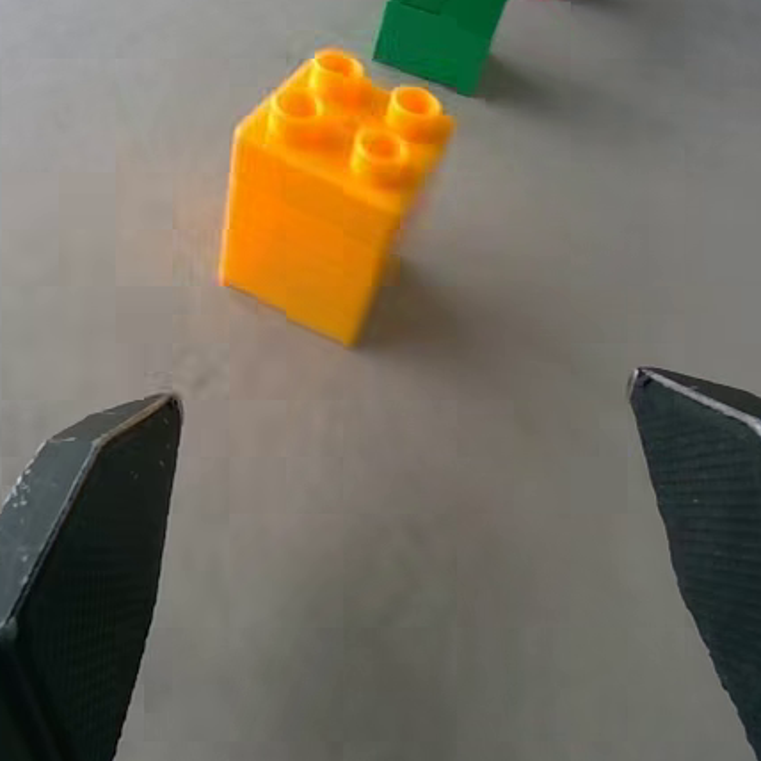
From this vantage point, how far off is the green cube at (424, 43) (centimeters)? 19.7
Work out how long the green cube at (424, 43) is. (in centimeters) 3.0
